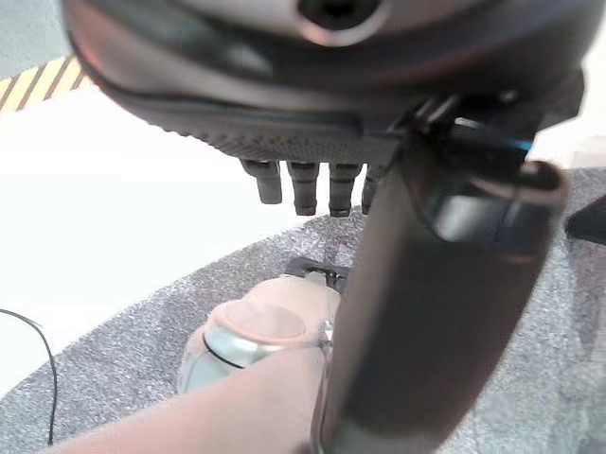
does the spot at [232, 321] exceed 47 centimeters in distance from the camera no
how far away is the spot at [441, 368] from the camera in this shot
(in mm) It's roughly 69 millimeters from the lens.
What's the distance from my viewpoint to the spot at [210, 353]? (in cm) Roughly 18.9 centimeters.
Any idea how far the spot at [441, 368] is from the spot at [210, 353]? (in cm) They're about 16.1 centimeters apart.
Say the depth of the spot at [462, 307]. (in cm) Somewhere near 6.1 centimeters.
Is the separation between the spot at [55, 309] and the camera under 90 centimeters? yes
